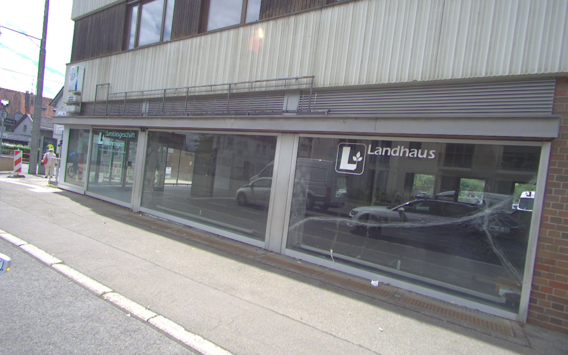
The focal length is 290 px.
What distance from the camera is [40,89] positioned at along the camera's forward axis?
63.4ft

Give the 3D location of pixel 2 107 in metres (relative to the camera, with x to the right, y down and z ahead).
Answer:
(-58.05, -15.30, 59.87)

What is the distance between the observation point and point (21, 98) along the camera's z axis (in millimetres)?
63620

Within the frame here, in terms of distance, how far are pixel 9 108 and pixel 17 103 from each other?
2337 mm

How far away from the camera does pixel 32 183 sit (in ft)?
40.0

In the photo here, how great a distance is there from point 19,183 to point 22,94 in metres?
73.4

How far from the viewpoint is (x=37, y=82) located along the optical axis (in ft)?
63.2

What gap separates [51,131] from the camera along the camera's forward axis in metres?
42.5

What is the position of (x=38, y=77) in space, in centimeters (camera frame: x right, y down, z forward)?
(-1628, -683, 1922)

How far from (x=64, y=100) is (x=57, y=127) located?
12.8ft

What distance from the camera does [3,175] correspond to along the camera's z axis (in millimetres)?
16436

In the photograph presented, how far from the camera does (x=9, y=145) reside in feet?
111

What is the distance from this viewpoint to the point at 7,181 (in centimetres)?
1233

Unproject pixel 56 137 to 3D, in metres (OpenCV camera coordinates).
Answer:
(-32.93, -6.69, 42.05)

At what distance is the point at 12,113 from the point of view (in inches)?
2377
